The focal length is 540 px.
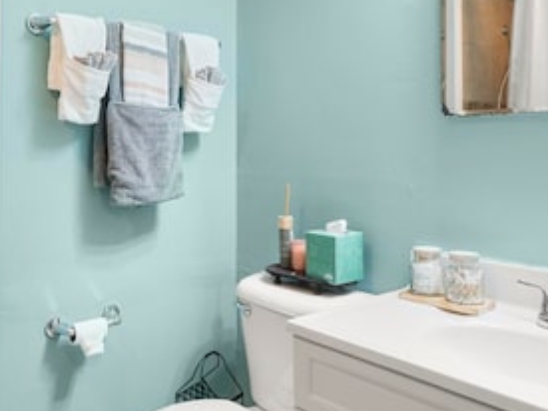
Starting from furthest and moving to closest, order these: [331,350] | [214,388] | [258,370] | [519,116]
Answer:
1. [214,388]
2. [258,370]
3. [519,116]
4. [331,350]

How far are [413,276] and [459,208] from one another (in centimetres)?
21

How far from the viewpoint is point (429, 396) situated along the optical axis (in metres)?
1.00

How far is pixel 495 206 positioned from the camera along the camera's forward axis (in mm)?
1410

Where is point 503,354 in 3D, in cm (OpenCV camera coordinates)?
(46, 29, 125)

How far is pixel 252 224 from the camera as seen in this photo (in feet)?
6.50

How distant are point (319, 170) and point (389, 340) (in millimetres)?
734

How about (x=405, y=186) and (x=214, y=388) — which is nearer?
(x=405, y=186)

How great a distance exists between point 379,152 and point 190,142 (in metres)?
0.65

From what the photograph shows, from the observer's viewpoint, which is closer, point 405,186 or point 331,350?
point 331,350

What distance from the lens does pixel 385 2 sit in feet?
5.09

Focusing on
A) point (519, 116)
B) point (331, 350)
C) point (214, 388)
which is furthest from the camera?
point (214, 388)

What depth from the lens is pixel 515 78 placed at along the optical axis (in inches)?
53.2

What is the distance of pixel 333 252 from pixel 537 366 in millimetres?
523

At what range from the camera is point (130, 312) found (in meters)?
1.74

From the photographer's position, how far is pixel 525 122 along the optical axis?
1354mm

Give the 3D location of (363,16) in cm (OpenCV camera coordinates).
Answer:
(25, -56, 160)

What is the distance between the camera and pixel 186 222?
1.87 meters

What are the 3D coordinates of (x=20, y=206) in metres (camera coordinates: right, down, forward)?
(-0.72, 0.00, 1.45)

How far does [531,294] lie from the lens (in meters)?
1.37

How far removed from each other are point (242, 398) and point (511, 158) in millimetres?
1223

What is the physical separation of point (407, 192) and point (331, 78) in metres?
0.42
